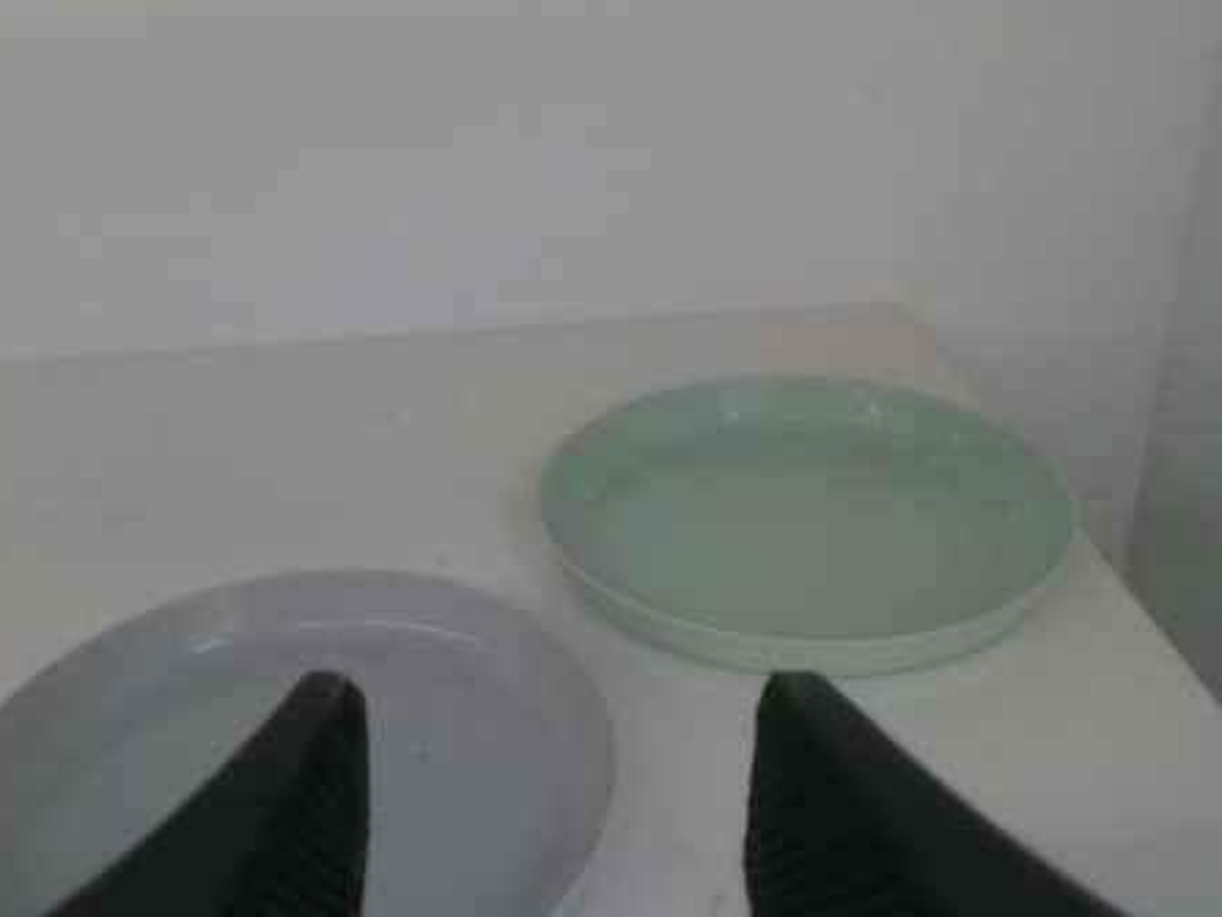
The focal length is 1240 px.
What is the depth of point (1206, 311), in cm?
61.0
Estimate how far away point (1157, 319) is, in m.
0.644
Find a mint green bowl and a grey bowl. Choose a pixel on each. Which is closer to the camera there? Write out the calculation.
Mint green bowl: at (803, 517), depth ≈ 46.3 cm
Grey bowl: at (168, 750), depth ≈ 36.8 cm
Compare the depths: 36.8 < 46.3
Closer: grey bowl
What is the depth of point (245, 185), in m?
0.602
